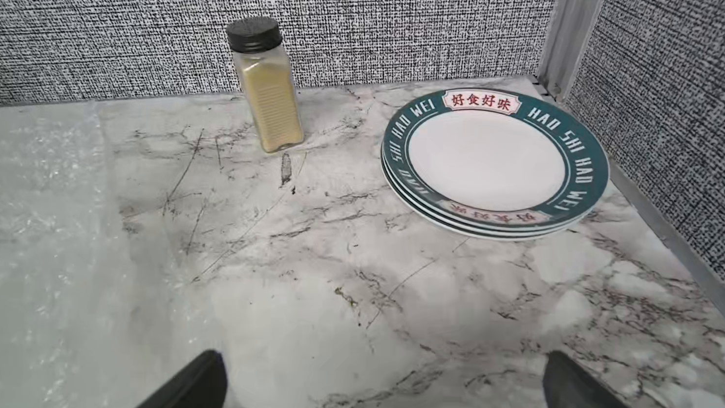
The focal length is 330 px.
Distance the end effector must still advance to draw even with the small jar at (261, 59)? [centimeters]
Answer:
22.6 centimeters
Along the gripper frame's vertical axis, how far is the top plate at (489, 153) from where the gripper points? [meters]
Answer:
Down 0.025 meters
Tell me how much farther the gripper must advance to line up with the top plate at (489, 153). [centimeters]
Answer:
23.3 centimeters
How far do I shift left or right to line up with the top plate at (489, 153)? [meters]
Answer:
Right 0.098 meters
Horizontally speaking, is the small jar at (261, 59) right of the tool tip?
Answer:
No
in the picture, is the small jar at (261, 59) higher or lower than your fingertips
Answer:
Higher
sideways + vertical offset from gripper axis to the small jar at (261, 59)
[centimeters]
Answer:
Left 10.5 centimeters; up 5.4 centimeters
